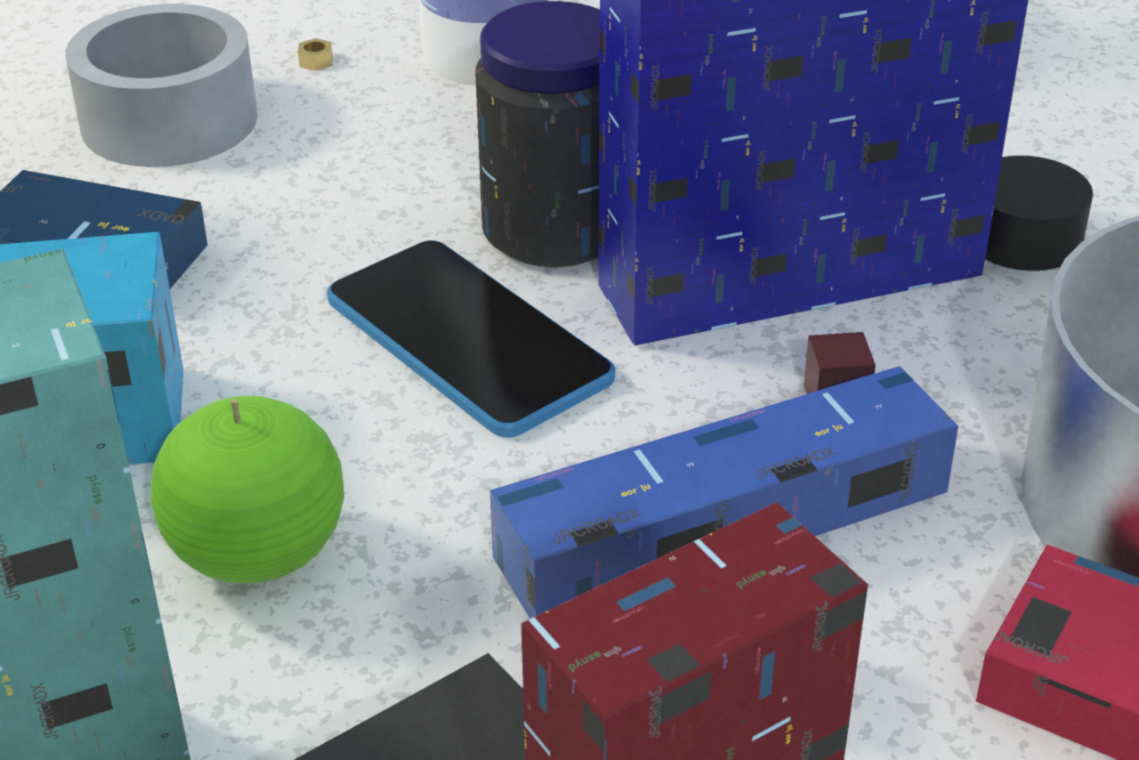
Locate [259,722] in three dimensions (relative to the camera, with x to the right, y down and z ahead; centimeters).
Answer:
(-11.5, 12.7, 66.2)

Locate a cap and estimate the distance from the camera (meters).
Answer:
(1038,214), 0.872 meters

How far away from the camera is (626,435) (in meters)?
0.790

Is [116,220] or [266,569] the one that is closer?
[266,569]

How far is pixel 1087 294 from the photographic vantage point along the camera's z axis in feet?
2.482

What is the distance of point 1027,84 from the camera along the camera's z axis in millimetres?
1033

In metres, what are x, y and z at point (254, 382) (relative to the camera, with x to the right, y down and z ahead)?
(-0.145, 0.001, 0.821)

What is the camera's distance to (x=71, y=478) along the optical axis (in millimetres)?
520

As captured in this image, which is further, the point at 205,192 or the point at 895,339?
the point at 205,192

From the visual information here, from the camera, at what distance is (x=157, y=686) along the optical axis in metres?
0.582

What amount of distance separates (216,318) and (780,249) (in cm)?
27.1

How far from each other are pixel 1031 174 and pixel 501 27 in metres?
0.277

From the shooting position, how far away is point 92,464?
52.0 cm

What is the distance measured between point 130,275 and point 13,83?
1.128 feet

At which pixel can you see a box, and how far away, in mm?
(722, 481), 708 mm

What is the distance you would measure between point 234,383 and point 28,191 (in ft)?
0.561

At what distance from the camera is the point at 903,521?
74.6 centimetres

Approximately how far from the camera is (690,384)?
0.818 m

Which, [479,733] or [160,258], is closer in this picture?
[479,733]
